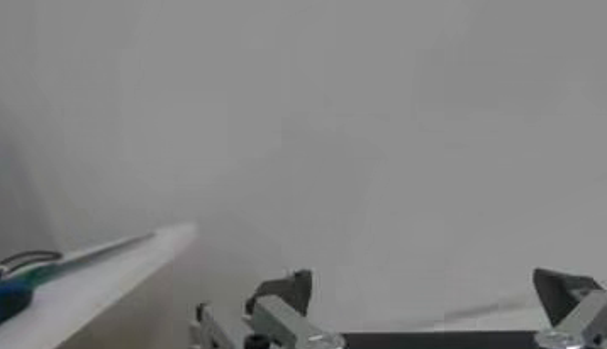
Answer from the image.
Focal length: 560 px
(1) camera to the spot at pixel (589, 9) longer than camera to the spot at pixel (294, 197)?
A: No B: Yes
Solution: A
(2) Tell me how far into the scene the spot at pixel (424, 60) sits, measured from the camera.
A: 37.0 inches B: 25.0 inches C: 54.8 inches
Solution: B
(3) Which is the more distant of the spot at pixel (189, 90) and the spot at pixel (516, 90)?
A: the spot at pixel (189, 90) B: the spot at pixel (516, 90)
Solution: A
(4) Looking at this photo, what's the depth of the spot at pixel (277, 170)?
A: 28.0 inches B: 17.9 inches C: 11.5 inches
Solution: A
(5) How far do you reckon the spot at pixel (189, 90) is from the spot at pixel (294, 197)?
A: 7.3 inches B: 11.0 inches
Solution: A
(6) How far is the spot at pixel (322, 158) from me, looking through this camera?
A: 67.2 inches B: 27.2 inches C: 17.3 inches D: 42.8 inches
Solution: B
